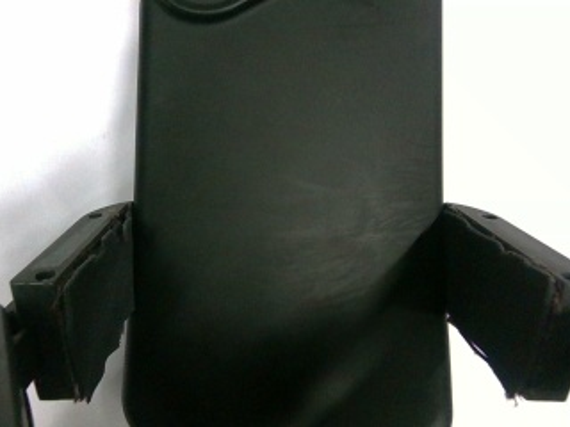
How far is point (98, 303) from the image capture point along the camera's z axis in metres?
0.07

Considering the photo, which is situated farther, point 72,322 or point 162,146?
point 162,146

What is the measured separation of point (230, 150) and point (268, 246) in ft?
0.08

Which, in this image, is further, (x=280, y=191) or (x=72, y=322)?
(x=280, y=191)

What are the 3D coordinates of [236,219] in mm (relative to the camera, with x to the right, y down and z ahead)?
(-12, 1, 92)

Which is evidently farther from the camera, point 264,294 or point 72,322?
point 264,294

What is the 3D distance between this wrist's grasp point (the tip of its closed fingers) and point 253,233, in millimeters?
23

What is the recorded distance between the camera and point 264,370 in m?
0.09

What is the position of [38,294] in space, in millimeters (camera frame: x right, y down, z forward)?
(-40, 13, 59)

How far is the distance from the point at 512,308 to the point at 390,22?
72 mm

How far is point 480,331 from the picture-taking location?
0.283 ft

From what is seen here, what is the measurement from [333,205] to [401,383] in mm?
45

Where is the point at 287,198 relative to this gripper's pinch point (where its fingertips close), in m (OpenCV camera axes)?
(0.001, -0.011, -0.020)

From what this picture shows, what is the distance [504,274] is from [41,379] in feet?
0.29

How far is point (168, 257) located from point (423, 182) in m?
0.06

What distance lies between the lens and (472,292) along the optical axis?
88 millimetres

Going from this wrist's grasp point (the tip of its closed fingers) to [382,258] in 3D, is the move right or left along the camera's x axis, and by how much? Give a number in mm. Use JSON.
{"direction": "right", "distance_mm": 24}

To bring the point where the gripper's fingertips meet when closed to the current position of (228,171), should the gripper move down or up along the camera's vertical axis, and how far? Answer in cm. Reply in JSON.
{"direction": "up", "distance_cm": 1.8}

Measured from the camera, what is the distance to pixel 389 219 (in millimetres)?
95

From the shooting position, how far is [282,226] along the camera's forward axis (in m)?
0.09

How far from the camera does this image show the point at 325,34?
9.8 centimetres

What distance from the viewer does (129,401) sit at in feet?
0.30

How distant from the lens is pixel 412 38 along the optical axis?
0.10 metres

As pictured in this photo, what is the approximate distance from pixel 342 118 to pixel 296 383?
64mm

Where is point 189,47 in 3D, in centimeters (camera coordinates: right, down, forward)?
(-2.4, -4.2, 9.6)
